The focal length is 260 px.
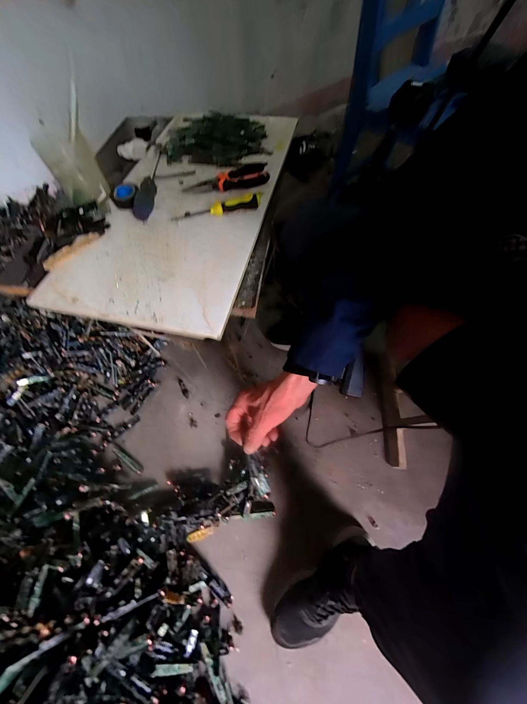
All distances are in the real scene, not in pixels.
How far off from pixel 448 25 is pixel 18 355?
1.898 meters

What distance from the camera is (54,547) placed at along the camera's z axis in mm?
507

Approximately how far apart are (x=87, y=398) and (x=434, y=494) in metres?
0.928

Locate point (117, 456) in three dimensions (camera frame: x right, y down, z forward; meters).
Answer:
(-0.374, 0.267, 0.677)

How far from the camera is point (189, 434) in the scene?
709 millimetres

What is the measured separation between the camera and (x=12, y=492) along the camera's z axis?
0.595 meters

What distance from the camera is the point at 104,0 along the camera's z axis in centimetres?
68.2

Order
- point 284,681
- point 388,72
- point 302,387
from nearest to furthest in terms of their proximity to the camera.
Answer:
point 302,387
point 284,681
point 388,72

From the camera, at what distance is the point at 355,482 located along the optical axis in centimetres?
63.6

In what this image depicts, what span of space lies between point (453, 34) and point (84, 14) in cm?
131.4

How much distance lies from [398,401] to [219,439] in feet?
1.601

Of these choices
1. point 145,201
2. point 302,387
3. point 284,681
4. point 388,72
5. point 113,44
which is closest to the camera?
point 302,387

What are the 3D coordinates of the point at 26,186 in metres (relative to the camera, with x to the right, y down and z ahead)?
(-0.902, -0.631, 1.008)

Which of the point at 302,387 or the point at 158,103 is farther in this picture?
the point at 158,103

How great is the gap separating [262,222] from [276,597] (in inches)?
27.52

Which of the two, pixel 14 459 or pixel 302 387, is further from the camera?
pixel 14 459

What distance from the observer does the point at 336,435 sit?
69.0 centimetres

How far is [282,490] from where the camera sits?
63.0 centimetres

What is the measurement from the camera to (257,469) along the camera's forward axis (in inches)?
15.47

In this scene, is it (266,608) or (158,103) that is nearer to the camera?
(266,608)

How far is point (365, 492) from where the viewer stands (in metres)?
0.624

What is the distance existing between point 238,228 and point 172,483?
0.597 m

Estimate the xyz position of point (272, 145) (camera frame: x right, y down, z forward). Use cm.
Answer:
(1.8, -40.2, 51.5)
